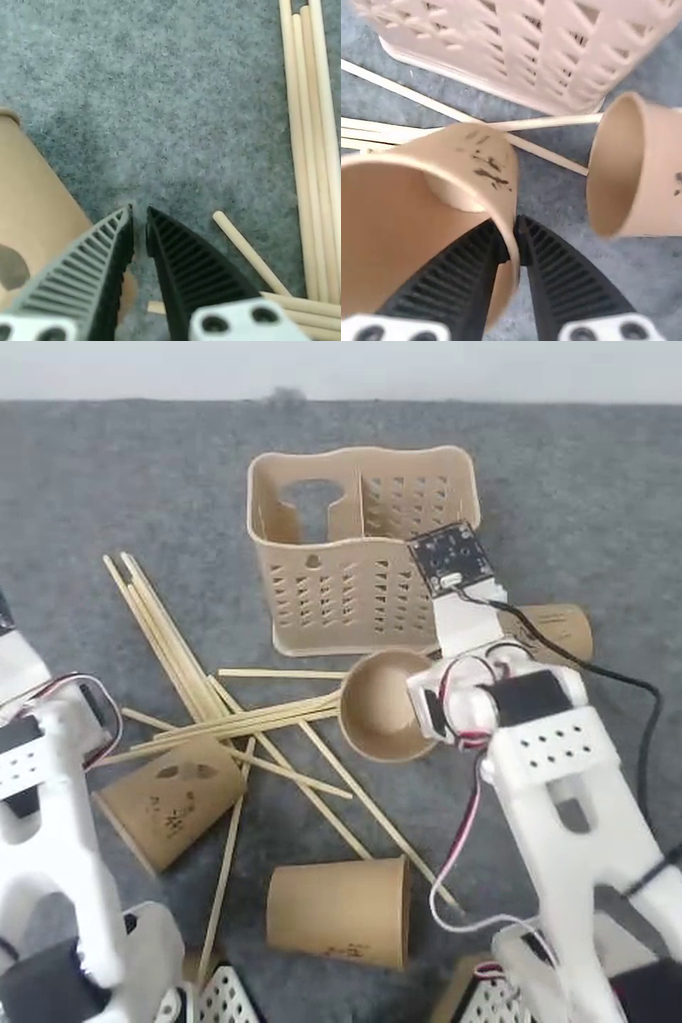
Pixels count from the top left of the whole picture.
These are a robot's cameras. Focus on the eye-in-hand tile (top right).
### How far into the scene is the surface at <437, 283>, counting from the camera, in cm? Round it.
The surface at <437, 283> sits about 9 centimetres away.

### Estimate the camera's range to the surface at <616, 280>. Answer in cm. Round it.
Depth: 20 centimetres.

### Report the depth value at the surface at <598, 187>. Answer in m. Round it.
I'd estimate 0.19 metres.

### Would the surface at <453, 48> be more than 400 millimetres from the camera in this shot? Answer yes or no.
no

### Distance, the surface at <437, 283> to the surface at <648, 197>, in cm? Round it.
My estimate is 9 centimetres.

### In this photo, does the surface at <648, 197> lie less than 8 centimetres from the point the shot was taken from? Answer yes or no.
no

